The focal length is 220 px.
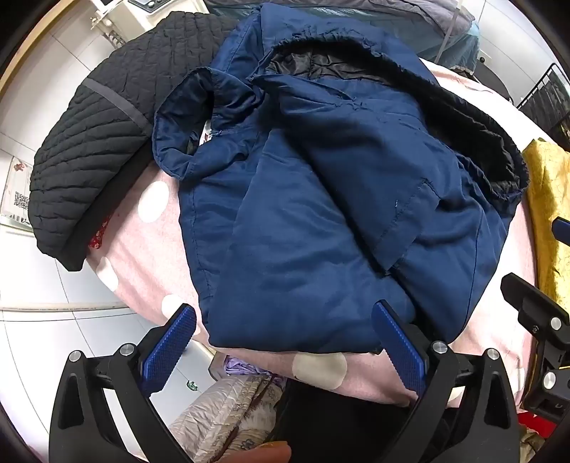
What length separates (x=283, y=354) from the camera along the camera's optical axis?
0.885ft

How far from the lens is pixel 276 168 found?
0.264 meters

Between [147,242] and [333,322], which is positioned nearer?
[333,322]

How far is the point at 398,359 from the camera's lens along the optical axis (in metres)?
0.078

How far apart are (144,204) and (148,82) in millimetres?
234

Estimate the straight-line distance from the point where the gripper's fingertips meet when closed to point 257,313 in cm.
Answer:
10.8

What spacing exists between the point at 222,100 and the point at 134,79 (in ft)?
0.648

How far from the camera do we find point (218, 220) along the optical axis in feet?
0.961

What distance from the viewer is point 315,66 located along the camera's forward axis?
278mm

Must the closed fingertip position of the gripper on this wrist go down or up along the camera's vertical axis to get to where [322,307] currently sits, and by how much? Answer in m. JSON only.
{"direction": "down", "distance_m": 0.037}

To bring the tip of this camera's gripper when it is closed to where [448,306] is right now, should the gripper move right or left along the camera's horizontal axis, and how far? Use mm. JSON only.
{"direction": "right", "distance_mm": 174}

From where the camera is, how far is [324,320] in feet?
0.720

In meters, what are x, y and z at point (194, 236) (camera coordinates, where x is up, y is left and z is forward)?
(0.004, 0.126, 0.294)

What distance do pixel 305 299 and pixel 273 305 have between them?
0.034 meters

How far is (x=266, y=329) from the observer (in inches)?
8.83

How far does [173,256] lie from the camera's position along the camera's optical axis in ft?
1.048

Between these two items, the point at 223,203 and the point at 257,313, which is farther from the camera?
the point at 223,203

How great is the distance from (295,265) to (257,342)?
0.098 meters

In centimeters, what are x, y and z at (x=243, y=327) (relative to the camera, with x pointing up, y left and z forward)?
(-9.6, 4.5, 22.5)

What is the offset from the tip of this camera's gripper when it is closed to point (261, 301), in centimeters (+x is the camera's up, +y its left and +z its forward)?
(-3.1, 2.3, 9.6)

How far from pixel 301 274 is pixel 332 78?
29.6cm

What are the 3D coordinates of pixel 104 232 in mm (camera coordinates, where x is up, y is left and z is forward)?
(15, 393, 363)

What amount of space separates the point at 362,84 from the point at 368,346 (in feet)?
1.186

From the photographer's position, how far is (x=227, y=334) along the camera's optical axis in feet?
0.742

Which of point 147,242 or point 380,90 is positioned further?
point 147,242
